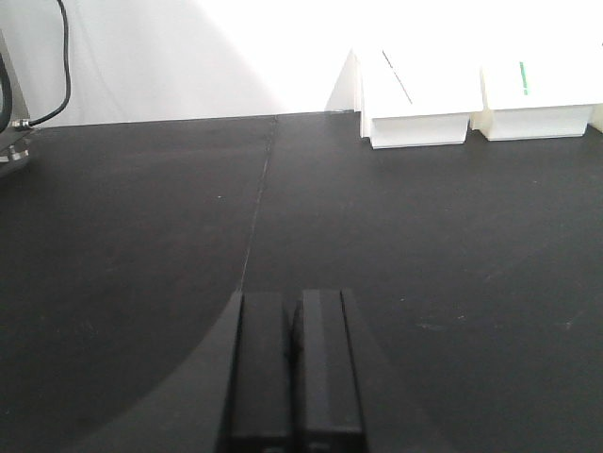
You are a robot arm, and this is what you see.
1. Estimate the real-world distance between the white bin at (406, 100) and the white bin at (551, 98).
18.8 centimetres
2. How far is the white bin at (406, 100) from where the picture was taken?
69.3 centimetres
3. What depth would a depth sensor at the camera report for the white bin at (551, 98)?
61.1 centimetres
